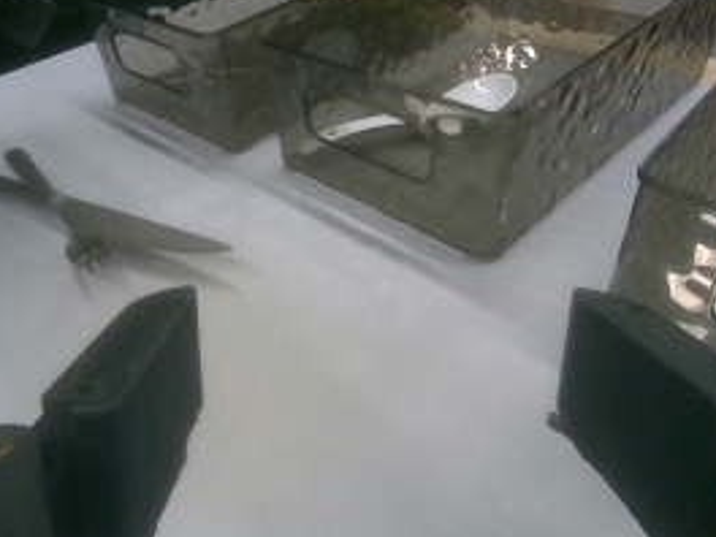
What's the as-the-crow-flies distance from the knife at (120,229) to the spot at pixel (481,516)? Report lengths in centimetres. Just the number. 23.4
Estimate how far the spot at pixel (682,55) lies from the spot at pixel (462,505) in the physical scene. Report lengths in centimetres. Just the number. 30.7
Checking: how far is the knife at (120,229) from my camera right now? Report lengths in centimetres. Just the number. 31.6
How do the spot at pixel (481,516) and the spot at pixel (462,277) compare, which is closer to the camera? spot at pixel (481,516)
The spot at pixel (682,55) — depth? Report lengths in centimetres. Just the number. 36.1
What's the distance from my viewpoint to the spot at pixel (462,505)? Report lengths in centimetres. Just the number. 19.4
